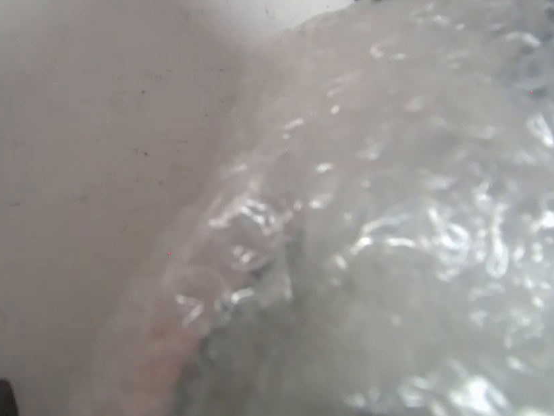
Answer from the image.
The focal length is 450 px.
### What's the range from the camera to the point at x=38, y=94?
approximately 3.6 inches

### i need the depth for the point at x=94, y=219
approximately 4.1 inches

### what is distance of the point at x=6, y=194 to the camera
approximately 3.5 inches

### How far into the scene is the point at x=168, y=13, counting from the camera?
approximately 4.5 inches

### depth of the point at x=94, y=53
approximately 4.0 inches

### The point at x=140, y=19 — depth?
approximately 4.3 inches

